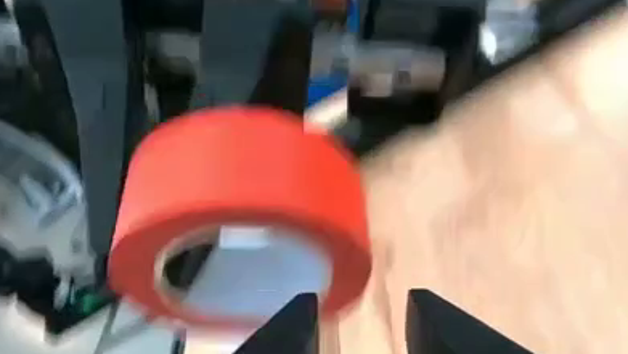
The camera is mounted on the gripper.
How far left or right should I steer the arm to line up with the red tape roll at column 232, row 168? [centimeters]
2.5 cm left
